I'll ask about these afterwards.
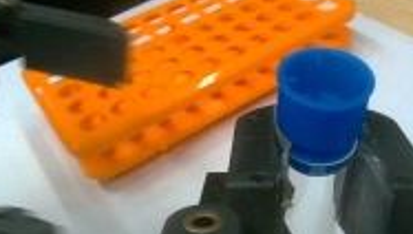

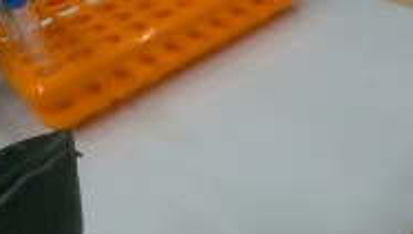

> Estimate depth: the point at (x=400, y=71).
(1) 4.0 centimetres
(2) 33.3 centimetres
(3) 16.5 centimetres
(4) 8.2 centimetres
2
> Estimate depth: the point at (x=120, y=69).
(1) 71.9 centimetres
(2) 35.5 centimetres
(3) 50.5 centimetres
2
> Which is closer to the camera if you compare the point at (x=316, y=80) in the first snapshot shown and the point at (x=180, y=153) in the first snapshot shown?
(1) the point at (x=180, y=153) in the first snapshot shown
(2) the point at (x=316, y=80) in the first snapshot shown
2
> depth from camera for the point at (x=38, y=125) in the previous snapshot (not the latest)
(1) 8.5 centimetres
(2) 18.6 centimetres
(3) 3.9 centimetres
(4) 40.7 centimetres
4
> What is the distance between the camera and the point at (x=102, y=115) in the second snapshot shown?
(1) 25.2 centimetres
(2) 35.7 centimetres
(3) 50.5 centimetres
2
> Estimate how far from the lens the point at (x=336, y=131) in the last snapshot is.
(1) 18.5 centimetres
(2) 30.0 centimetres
2
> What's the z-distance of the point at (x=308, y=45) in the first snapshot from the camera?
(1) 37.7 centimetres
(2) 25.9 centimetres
1
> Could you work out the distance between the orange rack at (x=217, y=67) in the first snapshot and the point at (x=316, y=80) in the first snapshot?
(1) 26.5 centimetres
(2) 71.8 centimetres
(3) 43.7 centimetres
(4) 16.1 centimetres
1
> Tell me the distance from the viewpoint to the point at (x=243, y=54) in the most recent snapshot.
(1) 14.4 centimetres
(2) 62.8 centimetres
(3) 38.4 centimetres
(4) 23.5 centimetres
3
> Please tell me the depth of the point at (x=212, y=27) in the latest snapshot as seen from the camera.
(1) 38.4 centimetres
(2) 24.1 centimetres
1
